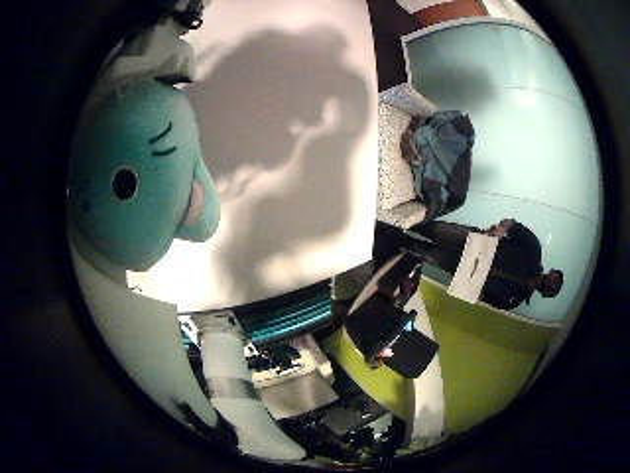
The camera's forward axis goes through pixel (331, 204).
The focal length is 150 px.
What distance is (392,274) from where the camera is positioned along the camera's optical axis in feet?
2.934

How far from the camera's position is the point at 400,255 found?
101.8 cm

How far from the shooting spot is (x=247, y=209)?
17.8cm

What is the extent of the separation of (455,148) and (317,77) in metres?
1.092

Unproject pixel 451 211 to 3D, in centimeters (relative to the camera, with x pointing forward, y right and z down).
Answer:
(101.0, 97.4, 7.7)

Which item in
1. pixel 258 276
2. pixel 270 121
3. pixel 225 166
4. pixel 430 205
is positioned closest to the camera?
pixel 225 166

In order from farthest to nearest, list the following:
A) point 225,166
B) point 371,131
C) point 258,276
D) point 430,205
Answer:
point 430,205 > point 371,131 > point 258,276 > point 225,166

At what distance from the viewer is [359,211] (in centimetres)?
29.1

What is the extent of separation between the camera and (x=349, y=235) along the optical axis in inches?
11.35

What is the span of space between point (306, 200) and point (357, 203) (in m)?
0.108

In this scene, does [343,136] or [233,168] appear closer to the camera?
[233,168]

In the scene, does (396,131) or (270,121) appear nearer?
(270,121)

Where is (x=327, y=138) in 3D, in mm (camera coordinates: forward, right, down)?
(226, -10, -102)

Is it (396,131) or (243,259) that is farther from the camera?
(396,131)

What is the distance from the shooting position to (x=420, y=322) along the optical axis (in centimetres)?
116.7

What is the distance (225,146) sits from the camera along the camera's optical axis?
148mm

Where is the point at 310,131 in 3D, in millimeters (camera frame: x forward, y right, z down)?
(207, -36, -108)

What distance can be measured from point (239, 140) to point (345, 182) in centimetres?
17.9

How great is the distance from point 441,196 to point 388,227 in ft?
2.829

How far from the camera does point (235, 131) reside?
0.496ft

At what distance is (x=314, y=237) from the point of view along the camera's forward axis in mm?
243

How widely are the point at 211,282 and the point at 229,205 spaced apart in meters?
0.122

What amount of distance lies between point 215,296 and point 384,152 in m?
0.869
